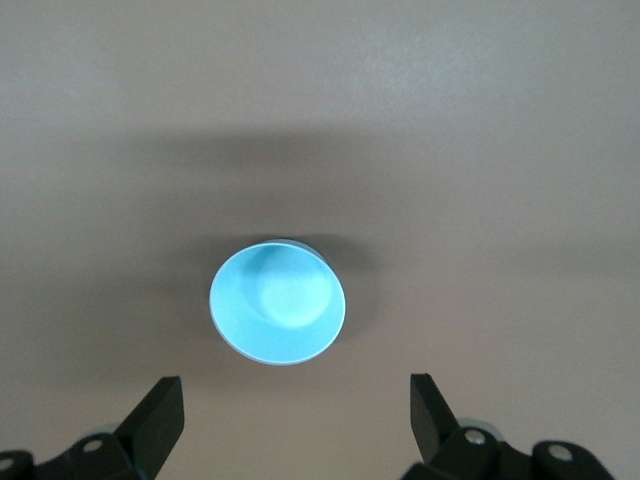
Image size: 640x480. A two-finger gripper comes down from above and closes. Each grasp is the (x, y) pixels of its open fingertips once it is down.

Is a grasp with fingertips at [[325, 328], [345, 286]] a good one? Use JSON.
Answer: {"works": false, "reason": "too_narrow"}

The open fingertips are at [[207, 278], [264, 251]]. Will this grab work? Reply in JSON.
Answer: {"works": false, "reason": "slips"}

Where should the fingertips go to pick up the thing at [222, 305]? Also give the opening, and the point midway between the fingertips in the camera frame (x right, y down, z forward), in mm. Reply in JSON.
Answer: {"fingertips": [[284, 292], [353, 315]], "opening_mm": 70, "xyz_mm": [-3, 60, 374]}

